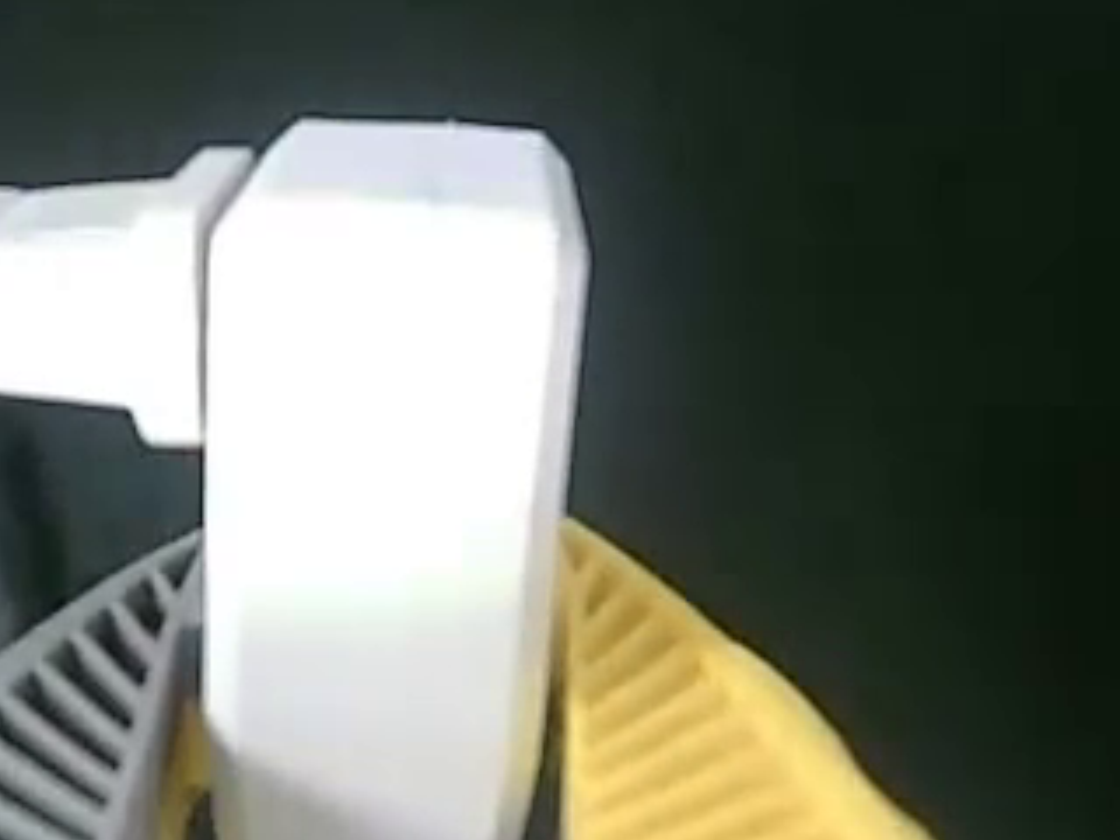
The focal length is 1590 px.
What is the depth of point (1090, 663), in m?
0.181
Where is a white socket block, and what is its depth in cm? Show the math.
Location: (393, 323)
Edge pixels: (207, 527), (553, 554)
Size in pixels = sqrt((553 - 207)**2 + (554 - 527)**2) = 347 px
Actual size ~ 2.2 cm
Distance from the camera = focal length * actual size / size in pixels = 1590 * 2.2 / 347 = 10.1 cm
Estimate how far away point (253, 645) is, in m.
0.105
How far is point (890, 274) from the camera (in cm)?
19.7
